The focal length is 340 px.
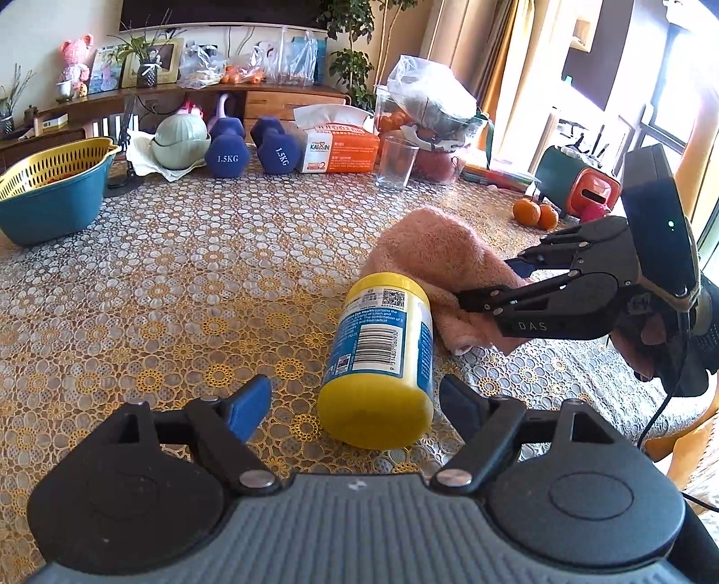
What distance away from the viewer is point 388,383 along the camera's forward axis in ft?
0.509

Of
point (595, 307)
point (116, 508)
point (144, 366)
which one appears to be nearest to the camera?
point (116, 508)

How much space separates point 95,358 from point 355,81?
184.3cm

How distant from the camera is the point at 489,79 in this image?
1301mm

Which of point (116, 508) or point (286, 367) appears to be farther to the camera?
point (286, 367)

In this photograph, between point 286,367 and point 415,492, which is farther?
point 286,367

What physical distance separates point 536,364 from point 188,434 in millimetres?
287

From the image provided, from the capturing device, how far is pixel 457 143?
1.787 feet

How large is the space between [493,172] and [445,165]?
0.161 m

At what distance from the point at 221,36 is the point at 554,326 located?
199.2cm

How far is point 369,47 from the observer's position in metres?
1.437

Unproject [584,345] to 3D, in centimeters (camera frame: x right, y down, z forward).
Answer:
(25.4, 5.2, 30.9)

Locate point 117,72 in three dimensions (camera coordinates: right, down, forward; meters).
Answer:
(-1.278, -1.220, 1.140)

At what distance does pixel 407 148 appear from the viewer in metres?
0.466

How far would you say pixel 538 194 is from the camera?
718 mm

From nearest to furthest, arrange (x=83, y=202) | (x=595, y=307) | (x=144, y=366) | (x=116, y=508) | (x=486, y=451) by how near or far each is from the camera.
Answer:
1. (x=116, y=508)
2. (x=486, y=451)
3. (x=595, y=307)
4. (x=144, y=366)
5. (x=83, y=202)

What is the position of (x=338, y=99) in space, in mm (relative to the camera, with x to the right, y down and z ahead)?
(-85, -979, 1441)

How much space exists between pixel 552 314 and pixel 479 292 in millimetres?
67

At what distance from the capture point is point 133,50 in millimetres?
1073

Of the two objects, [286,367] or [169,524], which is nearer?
[169,524]

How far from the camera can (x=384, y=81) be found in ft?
5.269

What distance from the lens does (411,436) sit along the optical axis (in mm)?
169

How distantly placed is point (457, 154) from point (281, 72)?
4.367 feet
